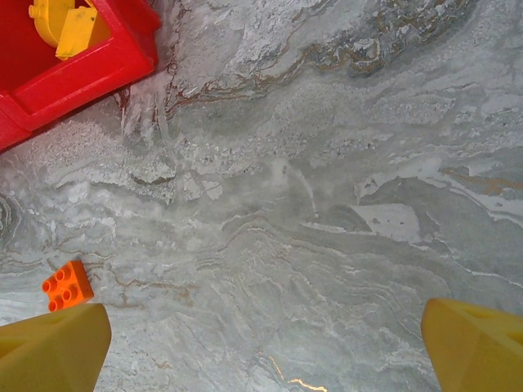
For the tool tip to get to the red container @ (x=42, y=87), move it one hundred fifty-five millimetres left, forty-six millimetres up and one hundred sixty-six millimetres forward.
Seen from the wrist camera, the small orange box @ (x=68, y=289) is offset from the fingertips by one hundred forty-one millimetres left.
